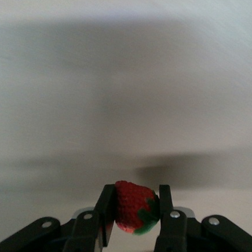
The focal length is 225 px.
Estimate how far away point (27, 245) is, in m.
0.095
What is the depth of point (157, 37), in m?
0.141
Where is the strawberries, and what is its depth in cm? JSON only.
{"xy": [132, 206], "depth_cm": 13.6}
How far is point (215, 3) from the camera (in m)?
0.133
